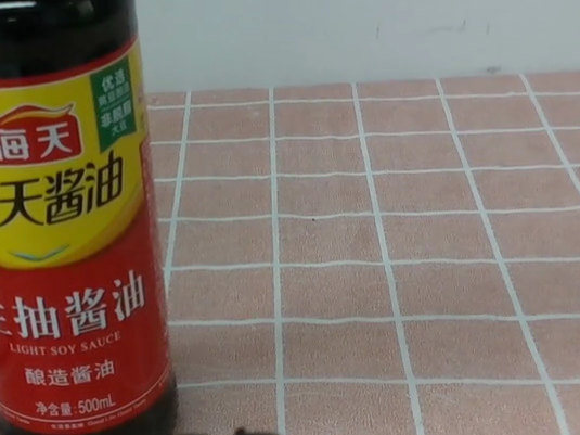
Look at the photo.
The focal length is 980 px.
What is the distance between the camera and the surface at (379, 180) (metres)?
About 0.503 m from the camera.
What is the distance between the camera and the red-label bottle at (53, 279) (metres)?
About 0.261 m from the camera.
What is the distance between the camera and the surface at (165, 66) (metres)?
About 0.602 m from the camera.
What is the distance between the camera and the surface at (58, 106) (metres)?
About 0.232 m from the camera.
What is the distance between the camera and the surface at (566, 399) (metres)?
About 0.365 m from the camera.
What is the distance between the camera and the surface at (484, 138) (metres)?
About 0.538 m from the camera.
